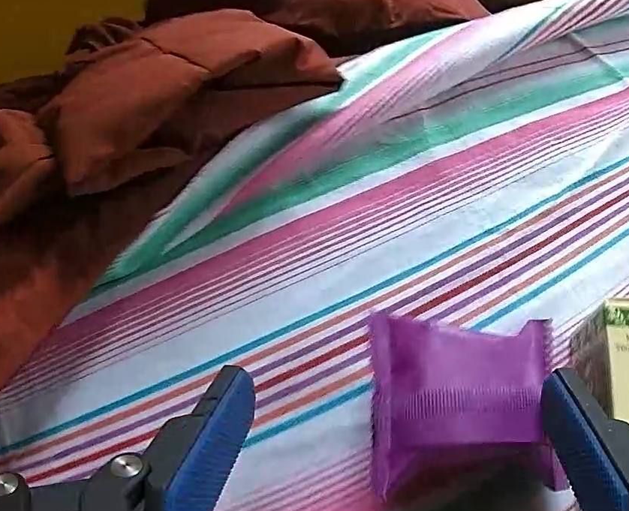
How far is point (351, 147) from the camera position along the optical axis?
0.650 ft

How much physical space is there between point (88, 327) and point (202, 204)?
0.069m

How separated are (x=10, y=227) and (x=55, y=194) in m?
0.025

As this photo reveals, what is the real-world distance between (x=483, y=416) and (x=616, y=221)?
117 millimetres

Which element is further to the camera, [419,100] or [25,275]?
[419,100]

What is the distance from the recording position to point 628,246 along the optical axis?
0.159 meters

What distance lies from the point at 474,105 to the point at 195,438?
0.189 metres

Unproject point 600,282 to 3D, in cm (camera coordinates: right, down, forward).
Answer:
(11.0, 1.1, 15.4)

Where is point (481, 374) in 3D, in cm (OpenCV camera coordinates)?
(4.4, 3.3, 11.6)

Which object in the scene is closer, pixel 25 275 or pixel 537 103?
pixel 25 275

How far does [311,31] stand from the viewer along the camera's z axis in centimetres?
32.7

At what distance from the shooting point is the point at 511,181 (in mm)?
181

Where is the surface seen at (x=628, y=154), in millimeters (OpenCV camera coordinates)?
(150, -49, 182)

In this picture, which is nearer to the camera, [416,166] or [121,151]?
[121,151]

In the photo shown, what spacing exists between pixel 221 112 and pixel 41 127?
3.48 inches

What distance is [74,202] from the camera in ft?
0.564

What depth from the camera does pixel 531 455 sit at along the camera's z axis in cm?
11.4

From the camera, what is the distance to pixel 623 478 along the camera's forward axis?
0.063 meters

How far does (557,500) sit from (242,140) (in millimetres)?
182

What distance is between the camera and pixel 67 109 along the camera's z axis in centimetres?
17.2

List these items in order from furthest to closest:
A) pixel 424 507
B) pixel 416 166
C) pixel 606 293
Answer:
1. pixel 416 166
2. pixel 606 293
3. pixel 424 507

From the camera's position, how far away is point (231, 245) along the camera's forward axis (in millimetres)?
181

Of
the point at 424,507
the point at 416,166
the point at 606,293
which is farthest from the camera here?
the point at 416,166
